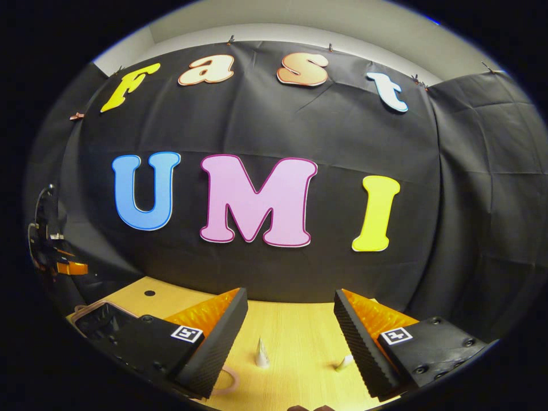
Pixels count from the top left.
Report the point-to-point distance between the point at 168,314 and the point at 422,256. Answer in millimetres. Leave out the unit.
1109

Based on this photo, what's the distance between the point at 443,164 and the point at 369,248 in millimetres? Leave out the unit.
613

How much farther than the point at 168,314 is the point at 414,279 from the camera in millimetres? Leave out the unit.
135

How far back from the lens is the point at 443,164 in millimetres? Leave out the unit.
566

